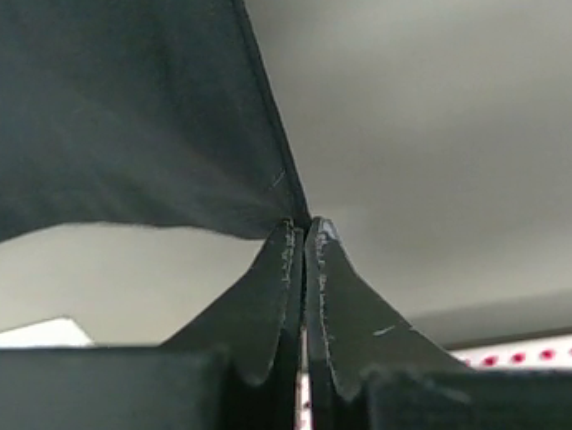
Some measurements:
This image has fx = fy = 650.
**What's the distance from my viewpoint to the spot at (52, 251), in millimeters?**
Along the camera's viewing axis, the spot at (52, 251) is 308mm out.

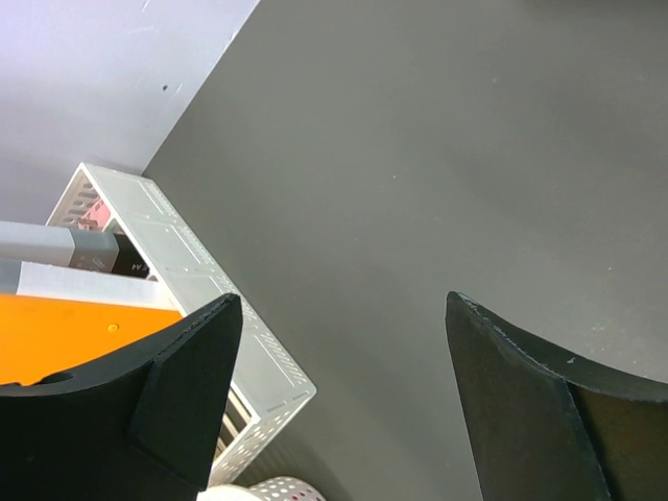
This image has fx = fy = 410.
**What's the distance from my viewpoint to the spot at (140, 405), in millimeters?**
Along the camera's viewing axis, the spot at (140, 405) is 78mm out.

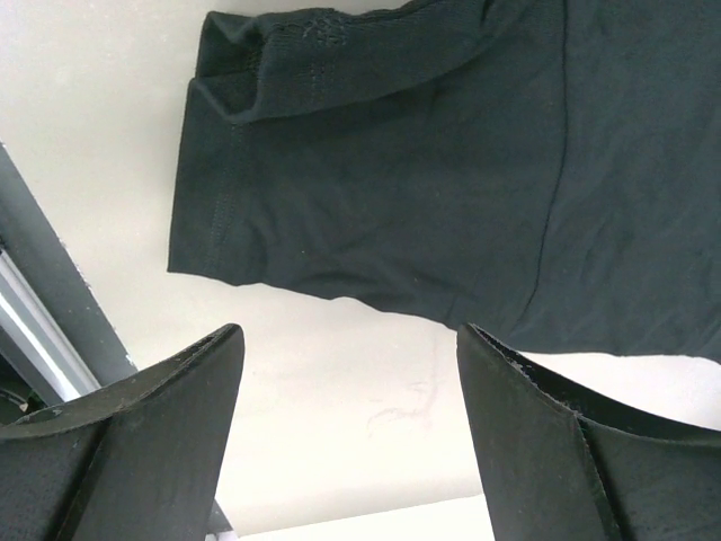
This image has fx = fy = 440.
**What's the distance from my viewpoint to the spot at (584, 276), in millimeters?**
Along the camera's viewing axis, the spot at (584, 276) is 254mm out.

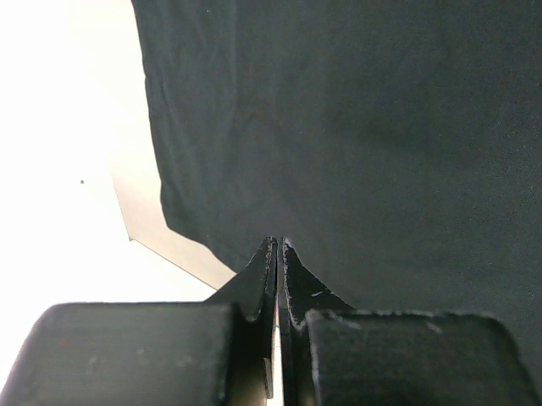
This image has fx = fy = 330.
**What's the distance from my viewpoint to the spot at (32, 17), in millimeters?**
Along the camera's viewing axis, the spot at (32, 17) is 348mm out.

